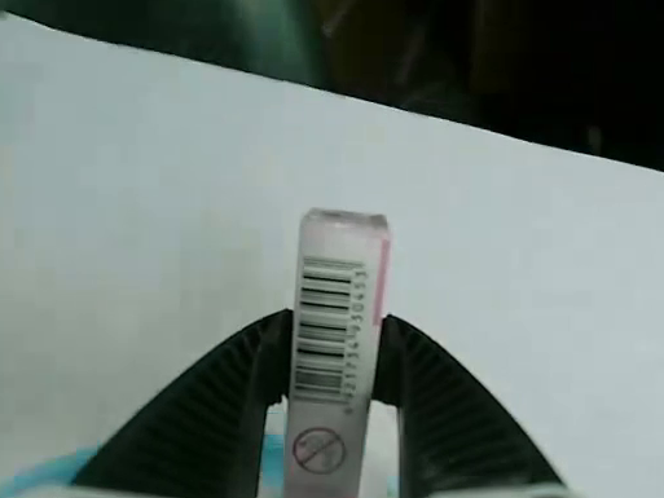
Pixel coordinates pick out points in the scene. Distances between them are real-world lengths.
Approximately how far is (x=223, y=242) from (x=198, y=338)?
74mm

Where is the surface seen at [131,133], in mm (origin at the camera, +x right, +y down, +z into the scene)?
(-165, -95, 491)

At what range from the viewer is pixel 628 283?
0.37m

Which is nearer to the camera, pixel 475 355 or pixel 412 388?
pixel 412 388

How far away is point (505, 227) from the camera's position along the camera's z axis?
1.320 feet

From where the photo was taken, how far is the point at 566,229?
395 millimetres

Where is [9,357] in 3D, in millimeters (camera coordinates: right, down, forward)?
(-215, 73, 403)

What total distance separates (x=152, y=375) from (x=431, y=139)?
0.26 meters

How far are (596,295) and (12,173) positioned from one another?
451 millimetres

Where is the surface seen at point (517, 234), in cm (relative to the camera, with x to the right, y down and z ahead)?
(12.8, -1.0, 39.8)

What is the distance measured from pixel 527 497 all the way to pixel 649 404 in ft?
0.99

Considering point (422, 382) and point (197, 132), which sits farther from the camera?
point (197, 132)

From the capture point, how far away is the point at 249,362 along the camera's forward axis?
11.9 cm

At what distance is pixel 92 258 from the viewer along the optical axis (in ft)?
1.43

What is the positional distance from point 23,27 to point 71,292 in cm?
30.9

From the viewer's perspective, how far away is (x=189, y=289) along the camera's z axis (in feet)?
1.35

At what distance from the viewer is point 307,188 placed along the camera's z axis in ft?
1.45

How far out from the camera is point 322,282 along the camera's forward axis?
5.00 inches

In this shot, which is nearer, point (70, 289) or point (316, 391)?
point (316, 391)

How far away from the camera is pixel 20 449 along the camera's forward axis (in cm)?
37.1

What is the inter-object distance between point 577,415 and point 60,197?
40.2 cm
